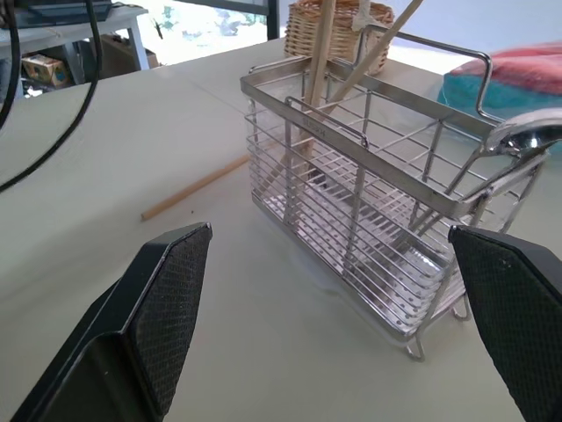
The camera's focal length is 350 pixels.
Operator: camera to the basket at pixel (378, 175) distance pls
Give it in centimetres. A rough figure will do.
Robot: About 19 centimeters.
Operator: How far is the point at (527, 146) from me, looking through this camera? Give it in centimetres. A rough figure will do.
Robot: About 18 centimeters.
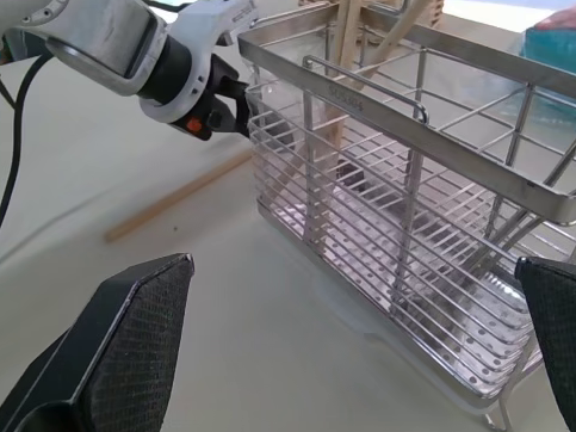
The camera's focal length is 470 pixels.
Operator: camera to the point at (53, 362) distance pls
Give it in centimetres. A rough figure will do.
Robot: About 6 centimeters.
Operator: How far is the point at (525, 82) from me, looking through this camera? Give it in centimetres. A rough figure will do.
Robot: About 23 centimeters.
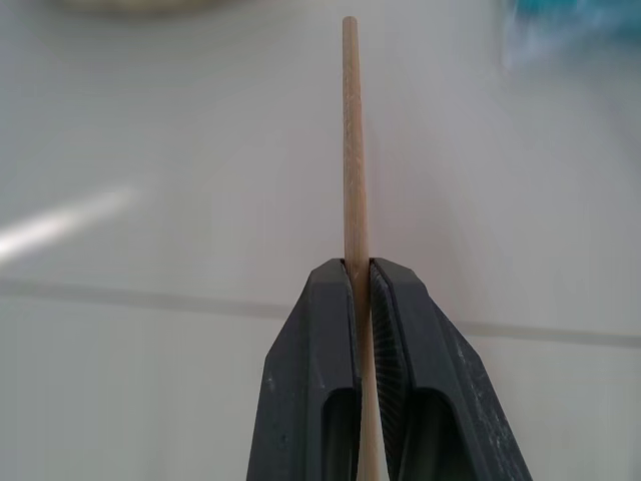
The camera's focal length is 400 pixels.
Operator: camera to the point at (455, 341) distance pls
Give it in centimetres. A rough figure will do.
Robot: About 7 centimeters.
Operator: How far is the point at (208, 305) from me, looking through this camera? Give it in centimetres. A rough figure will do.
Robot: About 16 centimeters.
